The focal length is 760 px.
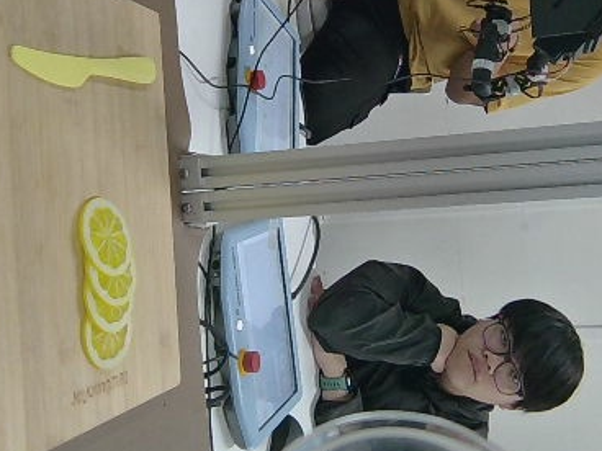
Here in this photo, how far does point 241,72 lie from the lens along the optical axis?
1076 mm

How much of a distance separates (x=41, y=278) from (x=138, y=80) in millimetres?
193

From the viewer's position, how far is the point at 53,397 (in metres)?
0.51

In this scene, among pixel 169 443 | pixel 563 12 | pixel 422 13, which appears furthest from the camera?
pixel 422 13

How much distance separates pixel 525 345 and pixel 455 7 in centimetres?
73.4

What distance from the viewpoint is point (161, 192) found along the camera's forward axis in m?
0.66

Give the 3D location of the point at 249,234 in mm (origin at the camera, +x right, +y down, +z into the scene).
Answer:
(-72, 12, 1063)

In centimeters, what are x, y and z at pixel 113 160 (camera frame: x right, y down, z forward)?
(-14.4, -5.0, 58.6)

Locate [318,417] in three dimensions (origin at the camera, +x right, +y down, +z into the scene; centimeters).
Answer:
(3.1, 34.2, 136.8)

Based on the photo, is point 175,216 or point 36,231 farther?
point 175,216

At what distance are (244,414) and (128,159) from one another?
0.51m

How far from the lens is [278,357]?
44.77 inches

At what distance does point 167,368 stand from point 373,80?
3.484ft

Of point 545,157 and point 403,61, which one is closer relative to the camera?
point 545,157

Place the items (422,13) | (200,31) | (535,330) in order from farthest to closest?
(422,13)
(535,330)
(200,31)

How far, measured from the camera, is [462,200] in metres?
0.63

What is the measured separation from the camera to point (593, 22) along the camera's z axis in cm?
116.4

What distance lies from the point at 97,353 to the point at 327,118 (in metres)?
1.04

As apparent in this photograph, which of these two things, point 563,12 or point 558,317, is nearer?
point 563,12

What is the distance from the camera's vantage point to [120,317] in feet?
1.87

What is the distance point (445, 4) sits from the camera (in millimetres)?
1599

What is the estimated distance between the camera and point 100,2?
1.898 ft

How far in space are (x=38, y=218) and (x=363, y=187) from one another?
0.905ft
